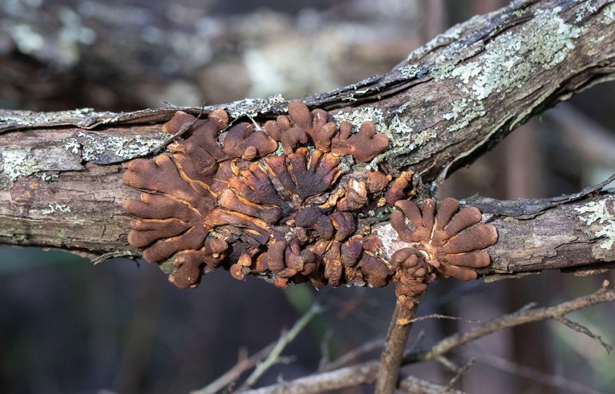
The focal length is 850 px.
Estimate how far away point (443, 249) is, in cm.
21.0
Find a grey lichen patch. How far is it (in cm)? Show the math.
Location: (508, 63)
Edge pixels: (444, 115), (588, 10)
Size in pixels = √((588 - 444)² + (115 - 10)²) = 178 px
True size ≈ 4.8 cm
Distance from the camera = focal length · true size / size in pixels = 850 · 4.8 / 178 = 22.9 cm
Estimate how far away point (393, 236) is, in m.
0.215
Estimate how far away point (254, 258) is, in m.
0.215
